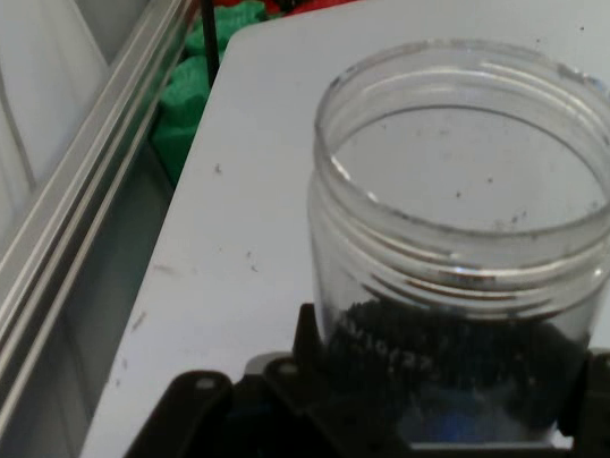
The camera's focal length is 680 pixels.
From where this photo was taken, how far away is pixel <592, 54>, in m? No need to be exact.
Roughly 0.62 m.

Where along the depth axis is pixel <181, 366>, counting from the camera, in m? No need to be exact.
Roughly 0.48 m.

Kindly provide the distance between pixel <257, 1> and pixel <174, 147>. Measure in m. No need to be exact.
Roughly 0.29 m.

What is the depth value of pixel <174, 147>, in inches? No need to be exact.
Roughly 36 in.

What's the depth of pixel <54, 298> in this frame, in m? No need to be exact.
Roughly 0.66 m.

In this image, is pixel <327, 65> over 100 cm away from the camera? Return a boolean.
False

